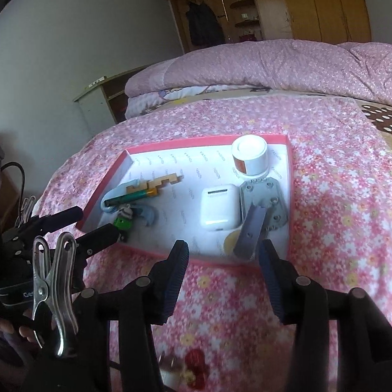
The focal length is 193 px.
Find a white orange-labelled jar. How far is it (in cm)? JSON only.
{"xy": [251, 155], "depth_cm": 20.4}
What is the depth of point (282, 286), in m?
0.074
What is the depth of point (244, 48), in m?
0.639
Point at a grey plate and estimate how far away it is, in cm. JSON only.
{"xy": [265, 201], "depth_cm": 20.8}
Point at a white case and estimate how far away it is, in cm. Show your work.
Pixel: (220, 205)
Edge pixels: (200, 208), (240, 206)
Size in pixels = √((240 - 200)² + (208 - 206)²) = 40 px
Real size ≈ 4.2 cm
Depth = focal length · real size / size in pixels = 193 · 4.2 / 40 = 20.3 cm
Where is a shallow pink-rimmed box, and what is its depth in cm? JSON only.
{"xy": [290, 185], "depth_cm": 19.7}
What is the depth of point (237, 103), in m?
0.495
